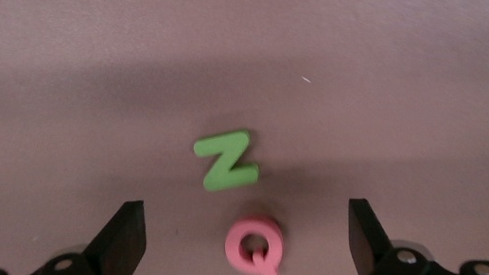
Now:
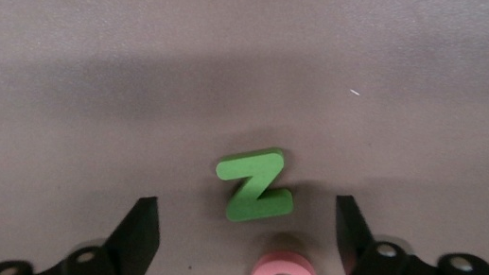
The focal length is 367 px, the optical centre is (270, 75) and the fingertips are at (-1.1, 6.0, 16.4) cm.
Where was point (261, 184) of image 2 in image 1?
[231, 159]
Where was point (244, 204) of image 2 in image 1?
[218, 176]
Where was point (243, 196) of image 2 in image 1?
[217, 169]
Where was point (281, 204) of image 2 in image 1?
[249, 175]
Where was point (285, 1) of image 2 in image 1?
[245, 6]
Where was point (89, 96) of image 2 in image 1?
[87, 92]
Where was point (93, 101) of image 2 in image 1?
[90, 95]
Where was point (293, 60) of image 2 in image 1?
[254, 55]
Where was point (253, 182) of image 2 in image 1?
[225, 158]
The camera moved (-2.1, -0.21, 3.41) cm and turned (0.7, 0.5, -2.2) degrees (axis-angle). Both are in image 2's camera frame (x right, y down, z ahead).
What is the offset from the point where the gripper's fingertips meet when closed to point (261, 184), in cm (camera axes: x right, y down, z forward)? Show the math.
Match in image 1: (231, 159)
Lens distortion: small
Corrected for the turn = (231, 159) rotated by (-0.7, -0.5, 2.2) degrees = (224, 162)
Disparity in x = 224 - 261 = -37 px
Pixels from centre = 224 - 270 = -46 px
Depth = (focal length * move right - pixels from centre * move ahead) / disparity = (367 * (-2.1) - (-46) * 3.41) / (-37) = (-770.7 - (-156.86)) / (-37) = -613.84 / (-37) = 16.6 cm
Right of the camera = (x - centre x) * depth / focal length = (261 - 270) * 16.6 / 367 = -0.4 cm
Down from the camera = (y - centre y) * depth / focal length = (184 - 75) * 16.6 / 367 = 4.9 cm
Offset = (right, down, depth) - fingertips = (-0.4, 4.9, 16.6) - (-1.1, 6.0, 16.4) = (0.7, -1.1, 0.2) cm
Would closing now pinch that exact spot? yes
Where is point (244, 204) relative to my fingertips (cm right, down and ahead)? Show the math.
Match in image 1: (218, 176)
Lens distortion: small
Corrected for the turn = (218, 176) rotated by (-0.7, -0.5, 2.2) degrees = (211, 179)
Disparity in x = 211 - 244 = -33 px
Pixels from centre = 211 - 270 = -59 px
Depth = (focal length * move right - pixels from centre * move ahead) / disparity = (367 * (-2.1) - (-59) * 3.41) / (-33) = (-770.7 - (-201.19)) / (-33) = -569.51 / (-33) = 17.3 cm
Right of the camera = (x - centre x) * depth / focal length = (244 - 270) * 17.3 / 367 = -1.2 cm
Down from the camera = (y - centre y) * depth / focal length = (204 - 75) * 17.3 / 367 = 6.1 cm
Offset = (right, down, depth) - fingertips = (-1.2, 6.1, 17.3) - (-1.1, 6.0, 16.4) = (-0.1, 0.1, 0.9) cm
Would closing now pinch that exact spot? maybe
